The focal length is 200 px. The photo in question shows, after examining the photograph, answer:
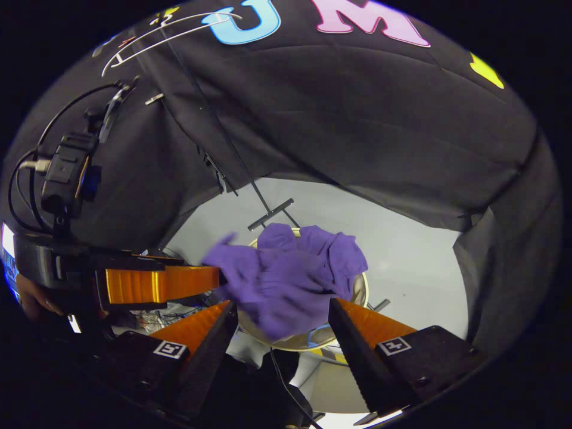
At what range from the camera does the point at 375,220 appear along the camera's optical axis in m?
0.783

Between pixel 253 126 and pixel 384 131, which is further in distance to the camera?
pixel 253 126

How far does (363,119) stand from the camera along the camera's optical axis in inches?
20.97

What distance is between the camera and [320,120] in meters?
0.612

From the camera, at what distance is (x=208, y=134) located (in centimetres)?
85.1

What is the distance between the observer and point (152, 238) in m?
1.187

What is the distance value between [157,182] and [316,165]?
911 mm

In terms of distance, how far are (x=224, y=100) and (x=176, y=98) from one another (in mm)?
311

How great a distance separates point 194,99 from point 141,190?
0.671 m

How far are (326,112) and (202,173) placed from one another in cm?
82.3

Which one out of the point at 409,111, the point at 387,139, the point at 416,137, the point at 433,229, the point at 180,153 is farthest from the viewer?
the point at 180,153

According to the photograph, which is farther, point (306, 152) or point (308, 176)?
point (308, 176)

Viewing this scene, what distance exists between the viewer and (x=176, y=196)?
1076mm

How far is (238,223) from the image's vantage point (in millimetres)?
960

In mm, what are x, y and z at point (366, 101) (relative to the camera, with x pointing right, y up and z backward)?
(259, 408, -466)

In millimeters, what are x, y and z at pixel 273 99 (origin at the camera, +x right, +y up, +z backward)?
(-43, 491, -592)

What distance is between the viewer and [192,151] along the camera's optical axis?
36.81 inches
